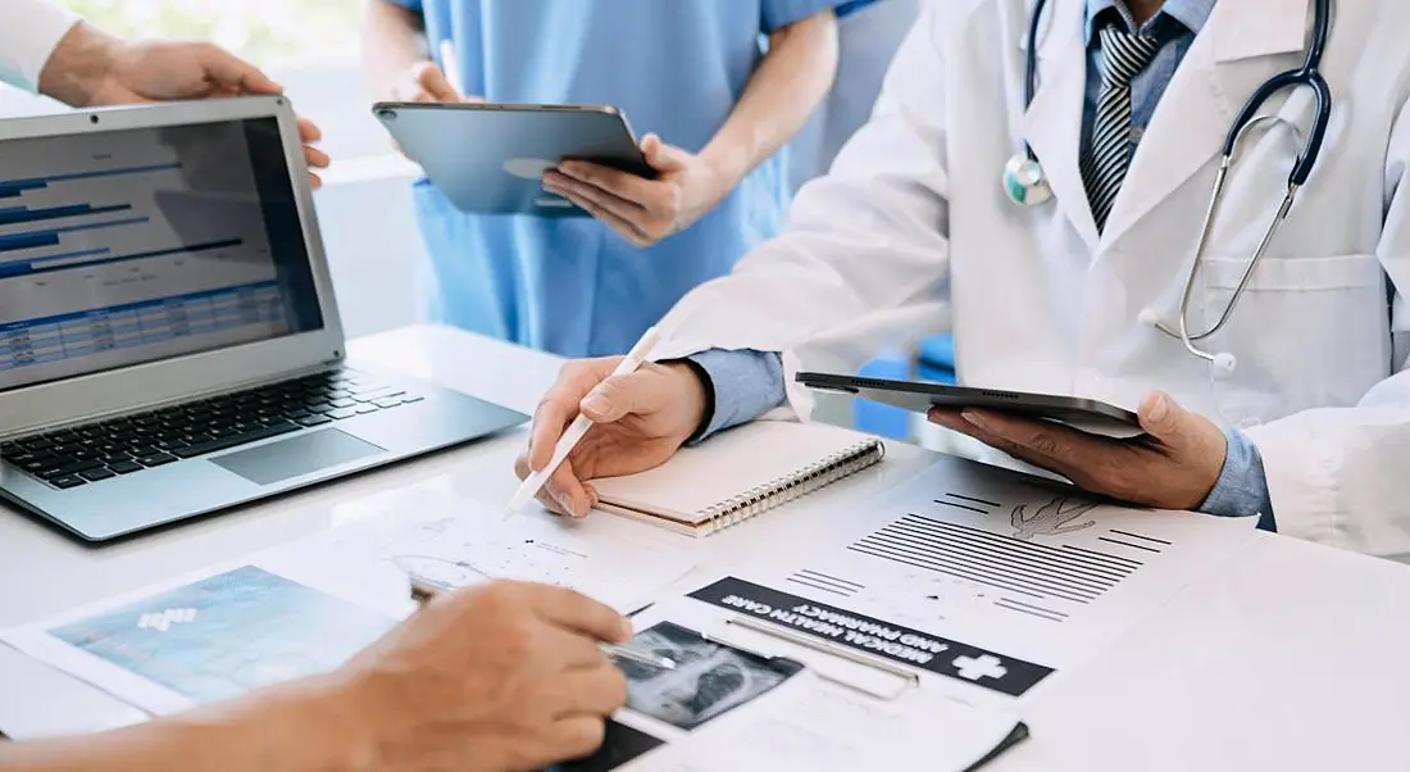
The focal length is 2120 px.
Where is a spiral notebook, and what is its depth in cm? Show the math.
Location: (738, 475)
Endpoints: (601, 508), (879, 440)
Span in pixels = √((879 − 601)² + (508 − 440)²) = 286 px
Real span ≈ 17.2 cm
Distance = focal length × real span ÷ span in pixels = 2120 × 17.2 ÷ 286 = 127.5 cm
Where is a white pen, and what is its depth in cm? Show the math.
Location: (580, 425)
Endpoints: (510, 514), (656, 331)
Span in pixels = √((656 − 510)² + (514 − 331)²) = 234 px
Real span ≈ 13.6 cm
Distance = focal length × real span ÷ span in pixels = 2120 × 13.6 ÷ 234 = 123.2 cm
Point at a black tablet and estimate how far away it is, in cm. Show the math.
Location: (983, 398)
Endpoints: (797, 378), (1144, 430)
Span in pixels = √((1144 − 797)² + (430 − 378)²) = 351 px
Real span ≈ 19.2 cm
Distance = focal length × real span ÷ span in pixels = 2120 × 19.2 ÷ 351 = 116.0 cm
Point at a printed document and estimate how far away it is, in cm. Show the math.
Location: (990, 573)
Endpoints: (699, 594), (1252, 535)
Span in pixels = √((1252 − 699)² + (594 − 535)²) = 556 px
Real span ≈ 29.5 cm
Distance = focal length × real span ÷ span in pixels = 2120 × 29.5 ÷ 556 = 112.5 cm
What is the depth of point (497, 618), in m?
0.968
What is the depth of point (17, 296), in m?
1.357
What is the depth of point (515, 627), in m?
0.967
